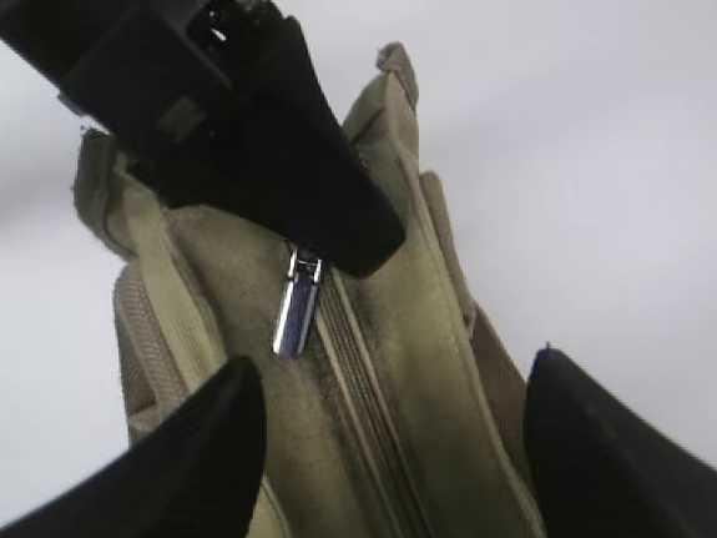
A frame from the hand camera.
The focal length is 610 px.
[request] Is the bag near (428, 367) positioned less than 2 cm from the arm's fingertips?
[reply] No
